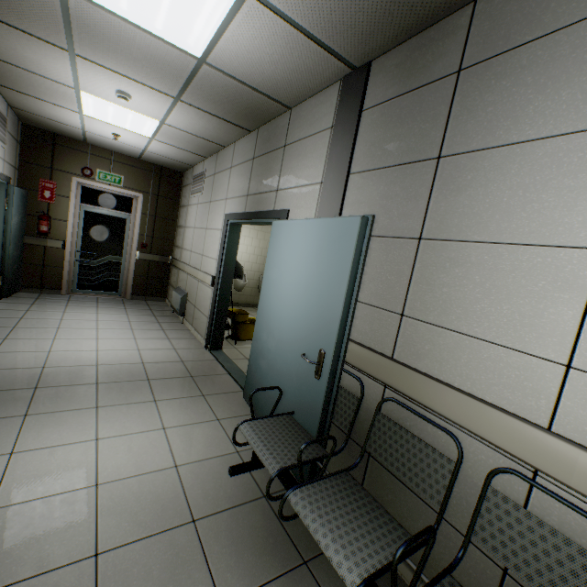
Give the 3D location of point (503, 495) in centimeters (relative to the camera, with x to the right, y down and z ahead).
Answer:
(93, 89, 130)

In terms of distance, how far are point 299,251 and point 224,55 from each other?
70.8 inches

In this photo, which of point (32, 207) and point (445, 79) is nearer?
point (445, 79)

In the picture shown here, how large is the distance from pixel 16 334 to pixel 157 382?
7.67 ft

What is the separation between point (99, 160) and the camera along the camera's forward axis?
6.36 m

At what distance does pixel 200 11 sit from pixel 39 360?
12.6 ft

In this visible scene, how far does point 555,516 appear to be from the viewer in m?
1.20

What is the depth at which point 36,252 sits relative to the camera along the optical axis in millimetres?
6094

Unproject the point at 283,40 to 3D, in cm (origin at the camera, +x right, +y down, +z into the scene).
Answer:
(-7, -191, 222)

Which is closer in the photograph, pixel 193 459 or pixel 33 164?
pixel 193 459

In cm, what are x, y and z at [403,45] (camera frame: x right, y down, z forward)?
(77, -174, 205)

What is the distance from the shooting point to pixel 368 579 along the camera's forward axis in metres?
1.19

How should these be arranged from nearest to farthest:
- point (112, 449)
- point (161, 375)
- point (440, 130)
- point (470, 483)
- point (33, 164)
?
point (470, 483) → point (440, 130) → point (112, 449) → point (161, 375) → point (33, 164)

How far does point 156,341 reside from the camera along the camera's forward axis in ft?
15.4

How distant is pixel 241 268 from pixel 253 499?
3.37m

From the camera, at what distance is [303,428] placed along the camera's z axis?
2.19 metres

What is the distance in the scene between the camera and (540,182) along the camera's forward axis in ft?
4.40

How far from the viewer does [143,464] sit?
85.7 inches

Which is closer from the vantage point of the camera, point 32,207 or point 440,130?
point 440,130

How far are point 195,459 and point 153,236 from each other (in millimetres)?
6208

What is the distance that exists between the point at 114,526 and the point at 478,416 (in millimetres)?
2083

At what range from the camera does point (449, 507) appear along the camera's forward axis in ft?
5.05

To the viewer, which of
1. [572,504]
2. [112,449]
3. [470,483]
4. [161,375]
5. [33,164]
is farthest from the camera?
[33,164]
